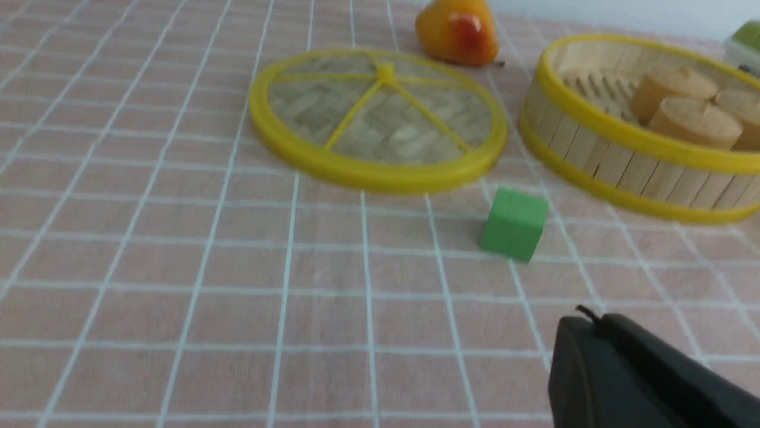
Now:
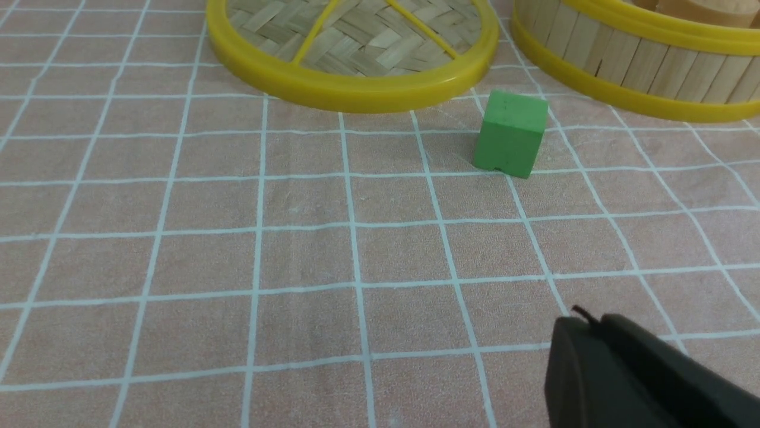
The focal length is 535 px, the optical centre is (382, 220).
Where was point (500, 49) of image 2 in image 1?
[508, 144]
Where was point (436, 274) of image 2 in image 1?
[441, 343]
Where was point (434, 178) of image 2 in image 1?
[444, 258]
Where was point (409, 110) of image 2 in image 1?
[424, 193]
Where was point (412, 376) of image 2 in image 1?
out of view
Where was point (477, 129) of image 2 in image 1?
[485, 215]
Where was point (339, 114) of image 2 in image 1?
[362, 192]
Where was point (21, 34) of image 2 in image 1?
[83, 102]
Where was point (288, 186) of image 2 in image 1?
[313, 255]
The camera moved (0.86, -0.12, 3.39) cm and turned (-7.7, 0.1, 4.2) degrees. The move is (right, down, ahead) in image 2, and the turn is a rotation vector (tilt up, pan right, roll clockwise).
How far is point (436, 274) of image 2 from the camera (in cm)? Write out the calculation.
In image 1: (441, 343)
Lens distortion: small
With the camera's turn undone = (441, 343) rotated by (7.7, -0.1, -4.2) degrees = (445, 265)
Shift in x = 445 - 436 = 9 px, too small to triangulate
Estimated depth ≈ 26.7 cm
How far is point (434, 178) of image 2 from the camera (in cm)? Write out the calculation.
In image 1: (444, 258)
Lens distortion: small
With the camera's turn undone = (444, 258) rotated by (7.7, -0.1, -4.2) degrees = (443, 181)
Shift in x = 443 - 434 = 9 px, too small to triangulate
Estimated depth ≈ 31.5 cm
